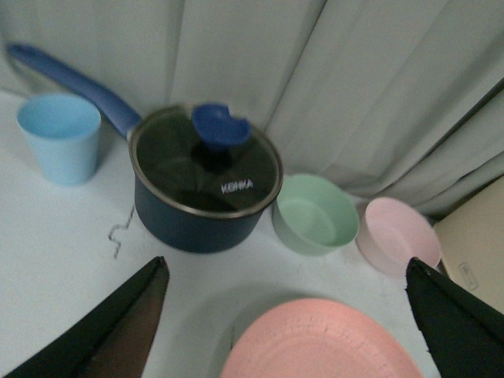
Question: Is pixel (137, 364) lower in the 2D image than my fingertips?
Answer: yes

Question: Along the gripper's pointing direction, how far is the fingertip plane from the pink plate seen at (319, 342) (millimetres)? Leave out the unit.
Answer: 132

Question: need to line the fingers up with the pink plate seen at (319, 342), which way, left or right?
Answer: right

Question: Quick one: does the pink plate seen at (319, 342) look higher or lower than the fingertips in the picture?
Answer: lower

